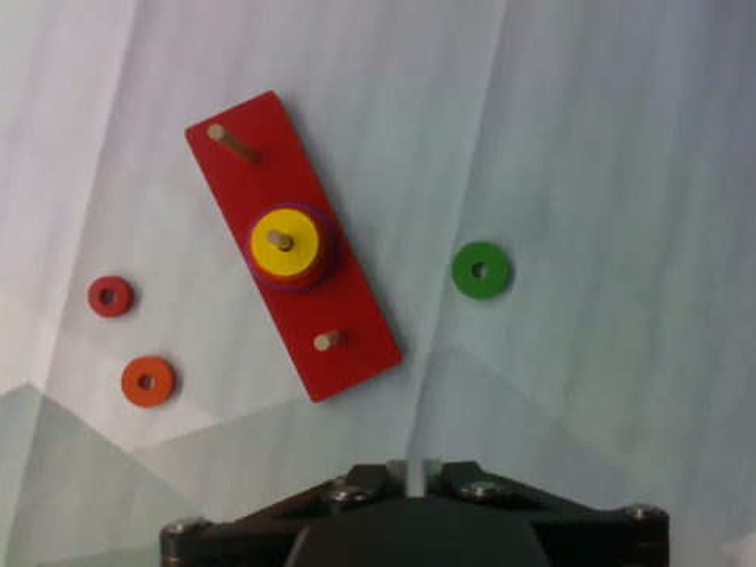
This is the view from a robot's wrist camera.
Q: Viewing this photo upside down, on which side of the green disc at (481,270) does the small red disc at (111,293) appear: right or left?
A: right
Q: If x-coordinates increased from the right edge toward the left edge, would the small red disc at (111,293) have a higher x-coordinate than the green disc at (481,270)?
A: yes
